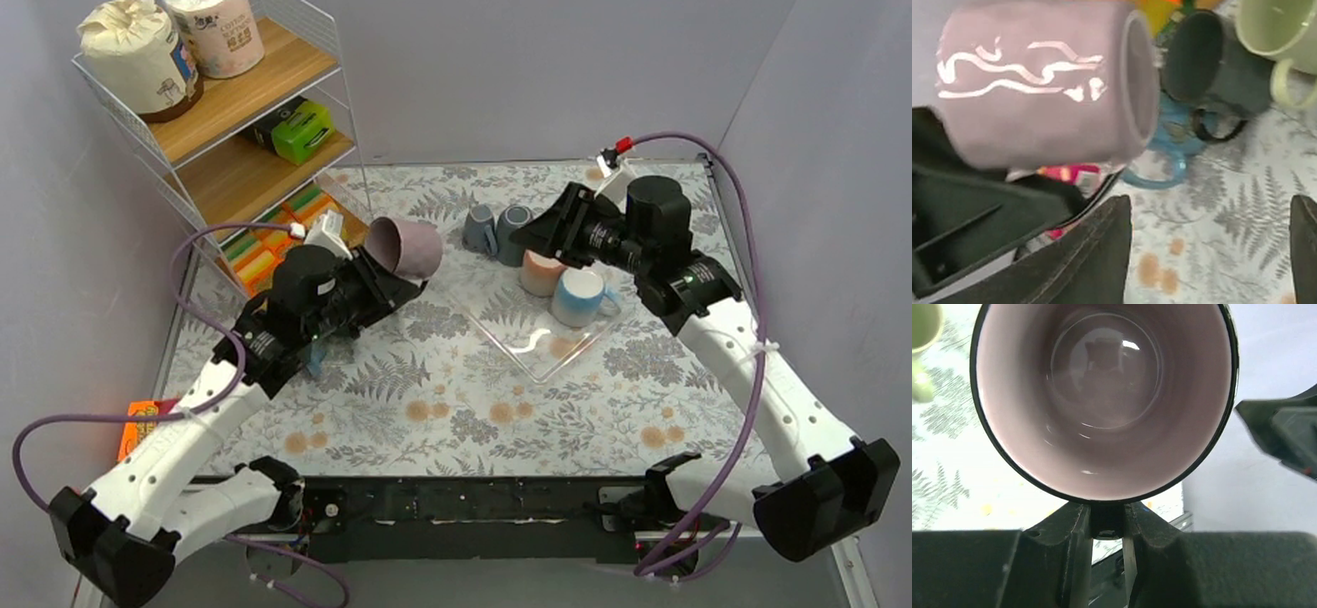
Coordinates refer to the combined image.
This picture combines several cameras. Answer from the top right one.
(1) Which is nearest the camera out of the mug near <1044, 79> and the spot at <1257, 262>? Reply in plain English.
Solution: In this photo, of the mug near <1044, 79> and the spot at <1257, 262>, the one closer to the camera is the mug near <1044, 79>.
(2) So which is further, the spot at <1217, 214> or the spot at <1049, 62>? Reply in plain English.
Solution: Of the spot at <1217, 214> and the spot at <1049, 62>, the one farther from the camera is the spot at <1217, 214>.
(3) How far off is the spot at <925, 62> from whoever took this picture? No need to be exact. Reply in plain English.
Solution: The image puts the spot at <925, 62> at a depth of 76 centimeters.
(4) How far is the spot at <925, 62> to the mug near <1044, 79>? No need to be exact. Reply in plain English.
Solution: The distance separating the spot at <925, 62> and the mug near <1044, 79> is roughly 55 centimeters.
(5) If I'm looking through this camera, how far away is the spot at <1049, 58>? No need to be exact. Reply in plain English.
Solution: Relative to the camera, the spot at <1049, 58> sits at a depth of 26 centimeters.
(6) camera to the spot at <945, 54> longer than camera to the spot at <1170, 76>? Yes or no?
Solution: no
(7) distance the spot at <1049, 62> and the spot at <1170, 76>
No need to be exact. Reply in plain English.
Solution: The actual distance between the spot at <1049, 62> and the spot at <1170, 76> is close to 29 centimeters.
